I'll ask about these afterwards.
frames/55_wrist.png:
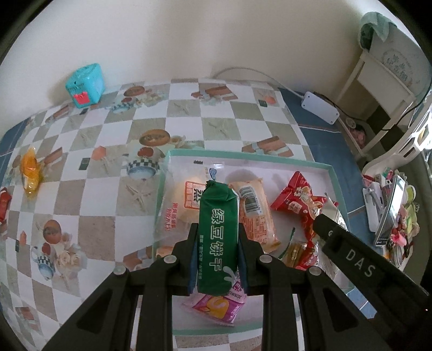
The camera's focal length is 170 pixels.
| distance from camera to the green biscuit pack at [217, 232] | 9.6 centimeters |
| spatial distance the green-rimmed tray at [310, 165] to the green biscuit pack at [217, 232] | 23.7 centimeters |
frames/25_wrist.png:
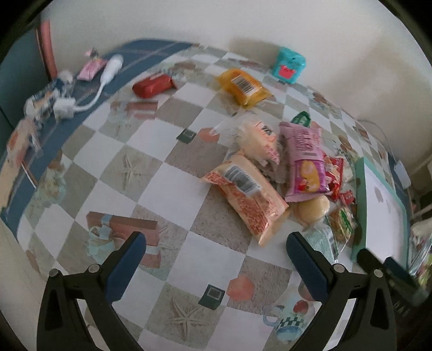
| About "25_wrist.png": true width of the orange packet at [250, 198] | 4.7 centimeters |
